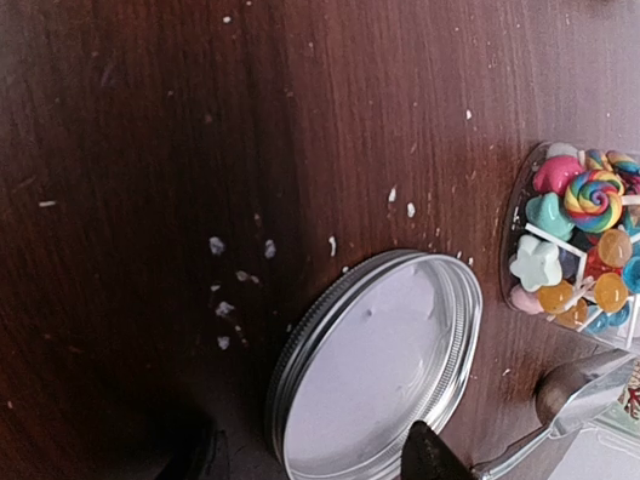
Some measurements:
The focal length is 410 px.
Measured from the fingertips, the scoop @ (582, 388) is 0.22 meters away.
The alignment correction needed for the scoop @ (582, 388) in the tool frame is 0.18 meters to the right and 0.10 meters down.
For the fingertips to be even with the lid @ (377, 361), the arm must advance 0.03 meters.
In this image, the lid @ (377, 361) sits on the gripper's right.
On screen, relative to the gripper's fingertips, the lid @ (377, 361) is higher.
